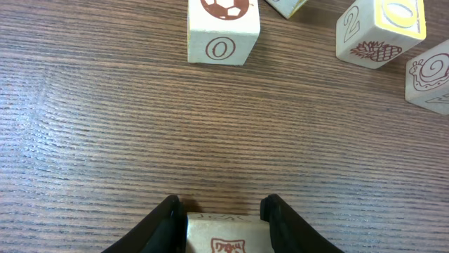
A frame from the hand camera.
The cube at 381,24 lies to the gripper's right.
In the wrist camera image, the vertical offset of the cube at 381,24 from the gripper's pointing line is seven centimetres up.
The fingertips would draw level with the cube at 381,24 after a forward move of five centimetres.
